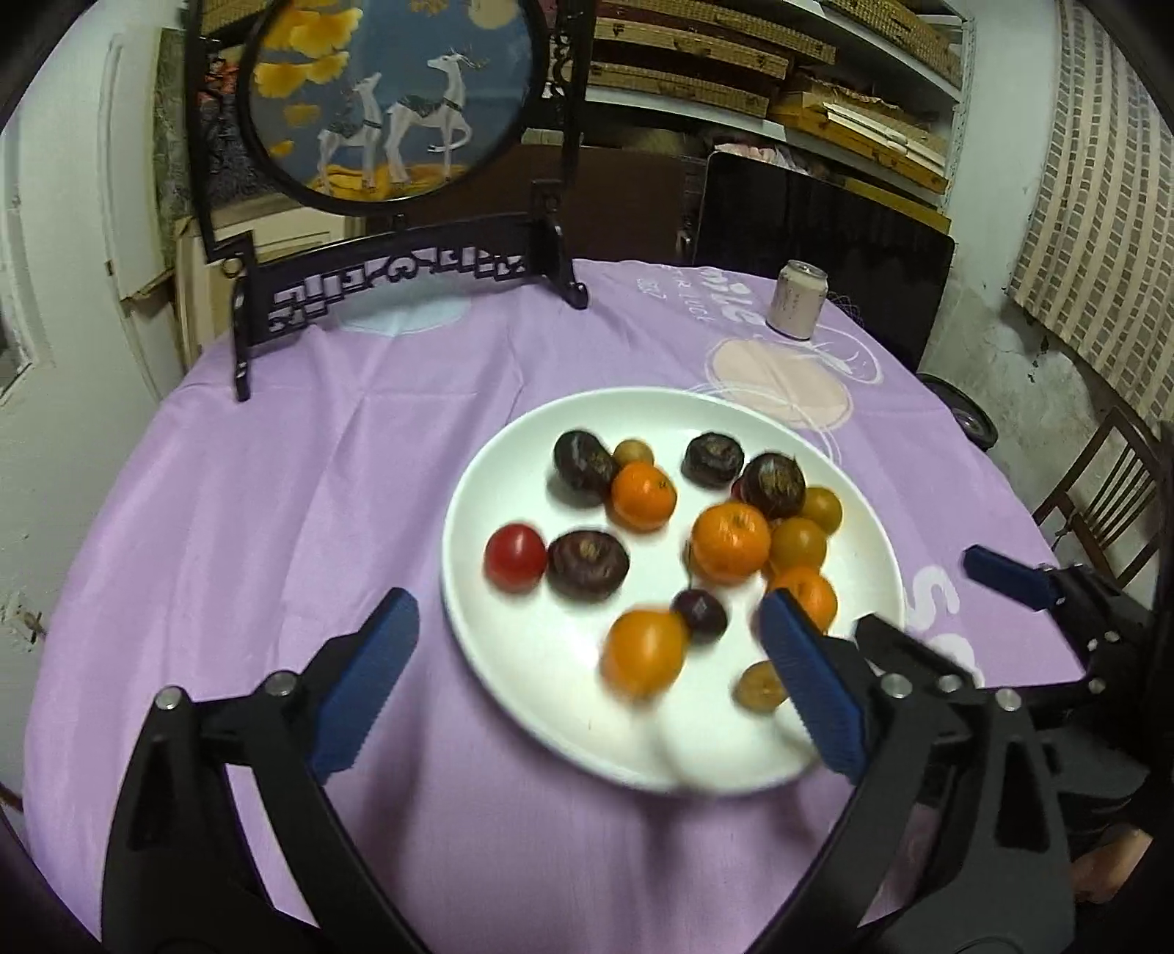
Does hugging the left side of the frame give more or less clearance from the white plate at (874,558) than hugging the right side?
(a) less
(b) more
b
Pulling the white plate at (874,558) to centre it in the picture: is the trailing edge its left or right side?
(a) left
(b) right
b
